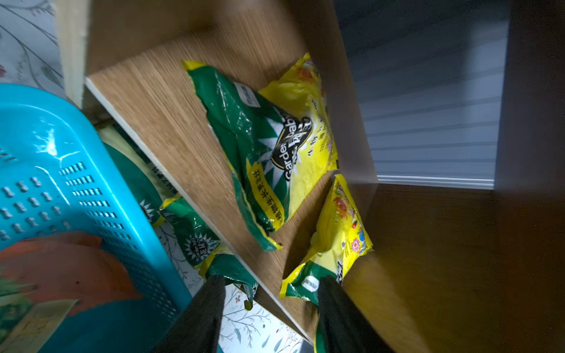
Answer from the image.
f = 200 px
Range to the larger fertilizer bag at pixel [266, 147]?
~0.140 m
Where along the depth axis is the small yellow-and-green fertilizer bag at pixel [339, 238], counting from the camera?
~0.189 m
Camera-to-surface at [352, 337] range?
~0.061 m
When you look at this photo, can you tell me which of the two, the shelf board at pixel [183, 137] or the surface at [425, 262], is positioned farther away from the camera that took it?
the surface at [425, 262]
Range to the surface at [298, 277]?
~0.181 m
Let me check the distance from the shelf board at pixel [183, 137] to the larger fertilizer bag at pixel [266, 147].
~0.053 m
